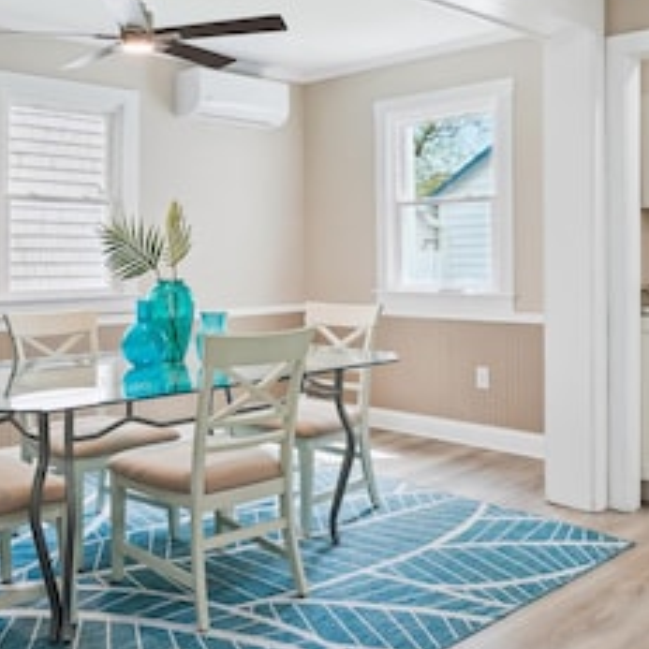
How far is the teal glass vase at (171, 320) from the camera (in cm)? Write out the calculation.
Edge pixels: (169, 277), (173, 364)
Real span: about 34.1 cm
Span in the image = sqrt((173 - 169)^2 + (364 - 277)^2) = 87 px
Focal length: about 870 px
Depth = focal length * real span / span in the image = 870 * 34.1 / 87 = 341.0 cm
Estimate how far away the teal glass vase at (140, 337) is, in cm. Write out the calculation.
Edge pixels: (139, 298), (153, 367)
Real span: about 27.3 cm
Span in the image = sqrt((153 - 139)^2 + (367 - 298)^2) = 70 px
Depth = focal length * real span / span in the image = 870 * 27.3 / 70 = 339.3 cm
